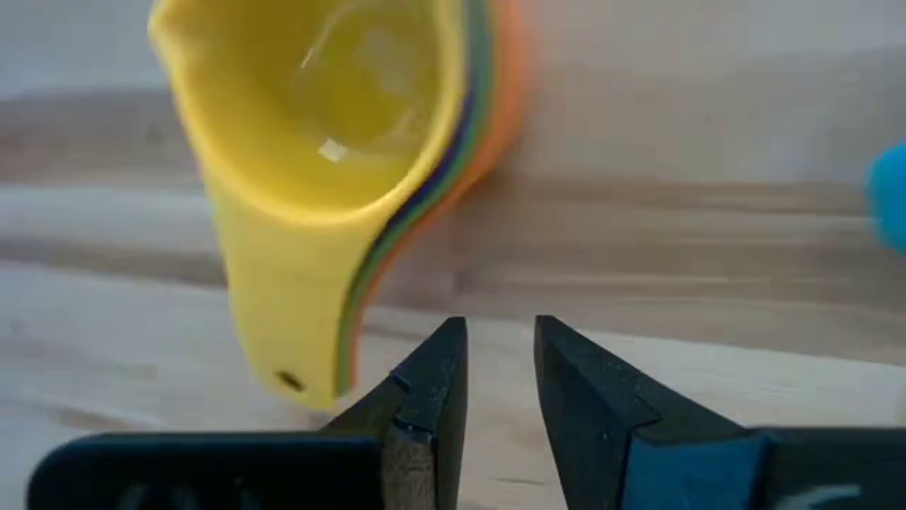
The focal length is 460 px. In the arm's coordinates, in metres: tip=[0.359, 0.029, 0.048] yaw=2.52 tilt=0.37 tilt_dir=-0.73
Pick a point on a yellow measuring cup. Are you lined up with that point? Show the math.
Yellow measuring cup: pixel (319, 82)
Spot straight below the gripper: (551, 260)
Error right in the image ≈ -0.062 m
Error up in the image ≈ 0.058 m
Image right, in the arm's axes = (cos(yaw), sin(yaw)) = (cos(2.52), sin(2.52)) = (-0.813, 0.582)
Image up, in the arm's axes = (-sin(yaw), cos(yaw)) = (-0.582, -0.813)
Move = error right * image right + error up * image up = -0.062 * (-0.813, 0.582) + 0.058 * (-0.582, -0.813) = (0.017, -0.083) m
New position = tip + move = (0.359, 0.029) + (0.017, -0.083) = (0.376, -0.054) m
Distance to move = sqrt(0.017^2 + (-0.083)^2) = 0.085 m
Lined up (within 0.02 m)? 0.085 >= 0.02, so no
